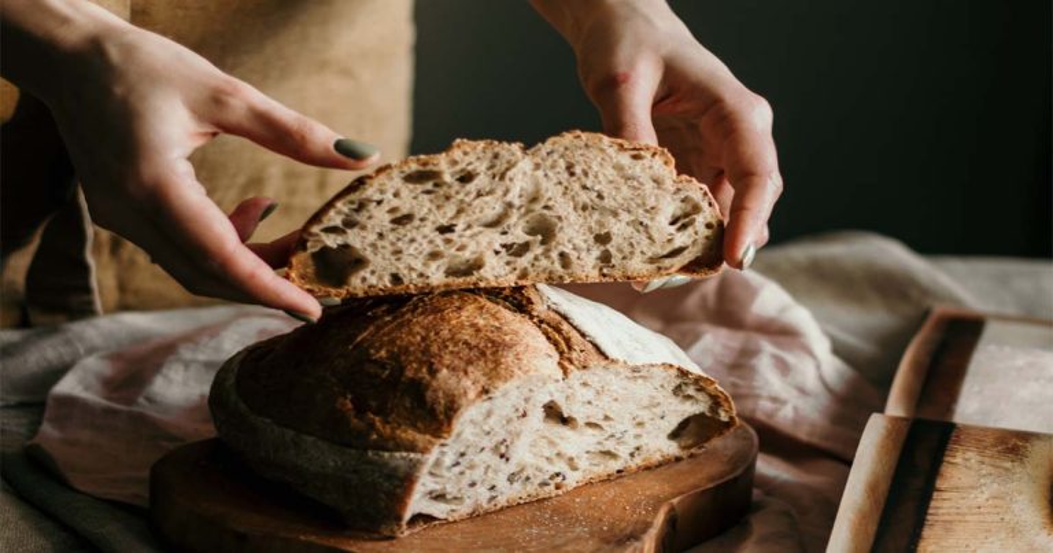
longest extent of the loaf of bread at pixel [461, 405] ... 8.7 inches
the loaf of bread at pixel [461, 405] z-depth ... 30.7 inches
